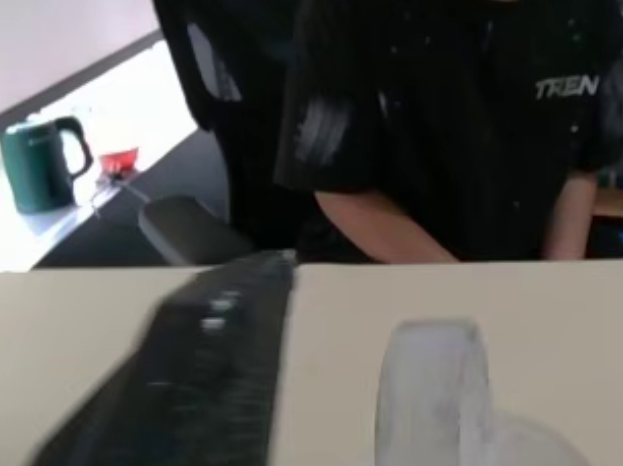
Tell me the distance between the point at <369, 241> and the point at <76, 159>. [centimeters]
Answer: 88.7
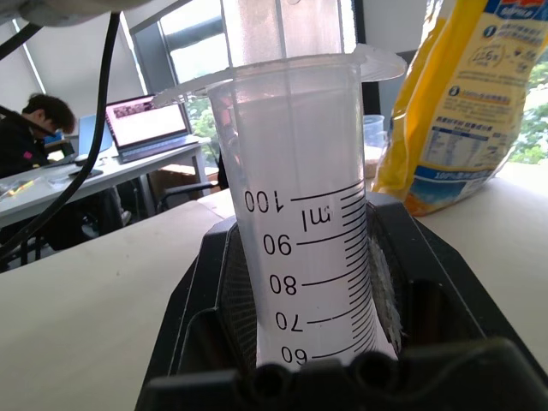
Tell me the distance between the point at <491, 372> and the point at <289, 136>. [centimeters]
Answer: 5.2
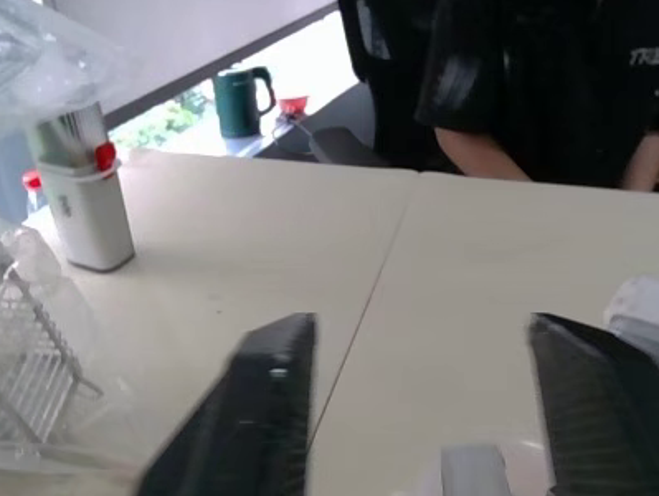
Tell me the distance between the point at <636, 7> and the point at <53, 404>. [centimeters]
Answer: 88.8
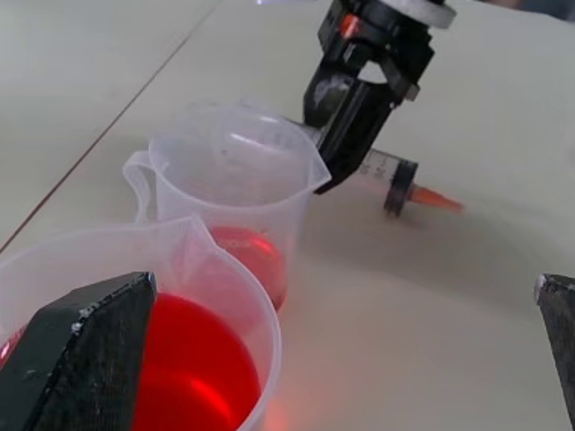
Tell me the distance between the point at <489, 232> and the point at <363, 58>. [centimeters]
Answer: 15.2
